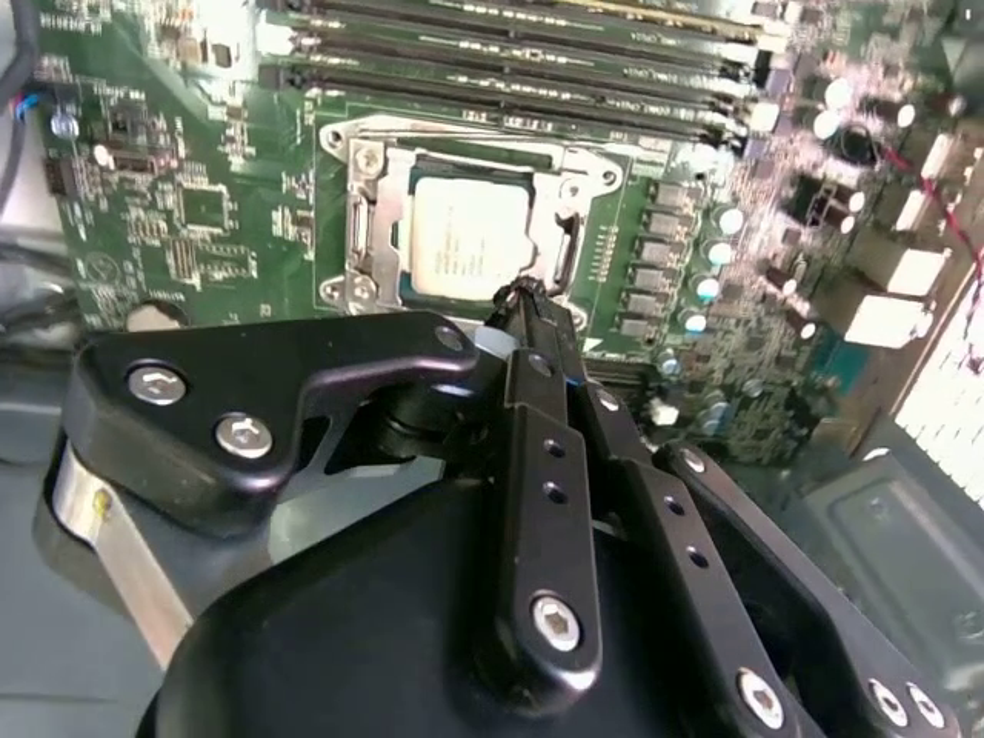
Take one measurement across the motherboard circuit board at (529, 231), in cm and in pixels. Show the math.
True size ≈ 30.9 cm
Edge pixels: (65, 231), (937, 231)
Size in the image = 937 − 65 = 872 px
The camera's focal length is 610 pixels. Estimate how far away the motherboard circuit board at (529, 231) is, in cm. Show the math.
Depth = focal length × true size / size in the image = 610 × 30.9 / 872 = 21.6 cm
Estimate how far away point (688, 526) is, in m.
0.091
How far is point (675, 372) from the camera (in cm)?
24.9
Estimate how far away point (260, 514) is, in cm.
7.5
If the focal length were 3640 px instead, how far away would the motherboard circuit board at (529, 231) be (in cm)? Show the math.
Depth = focal length × true size / size in the image = 3640 × 30.9 / 872 = 129.0 cm
